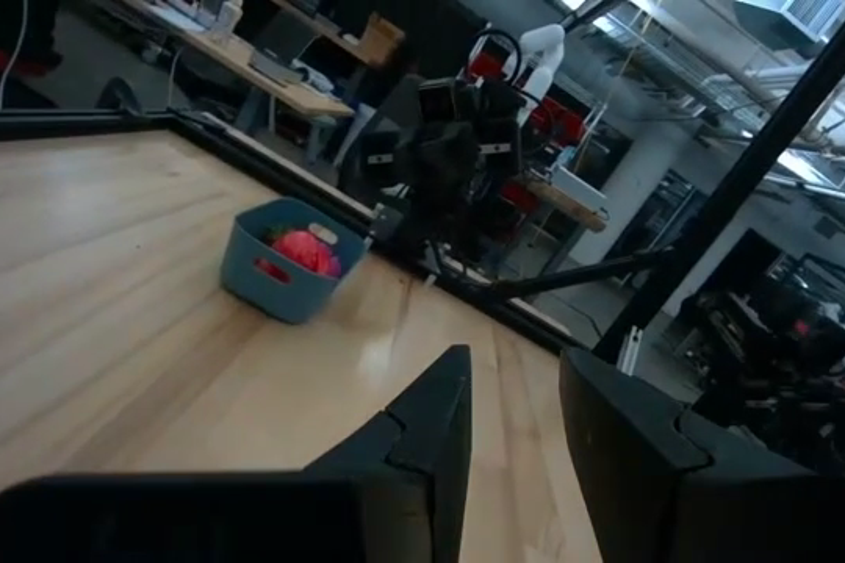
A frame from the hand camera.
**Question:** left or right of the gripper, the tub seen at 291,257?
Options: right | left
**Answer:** left

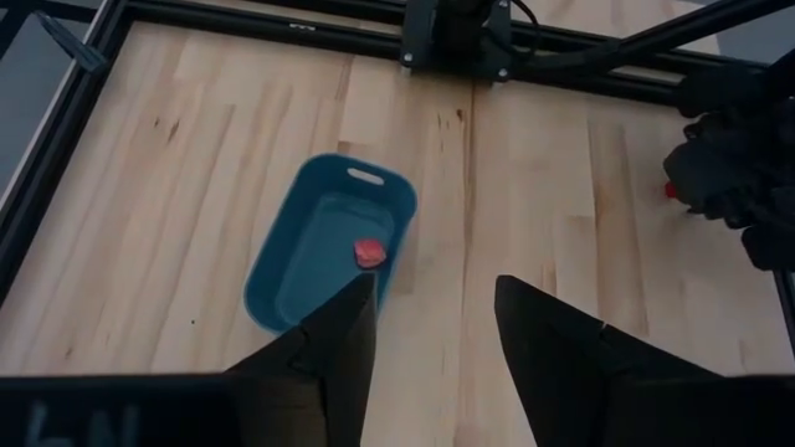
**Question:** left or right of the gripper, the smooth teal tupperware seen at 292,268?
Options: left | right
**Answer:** left

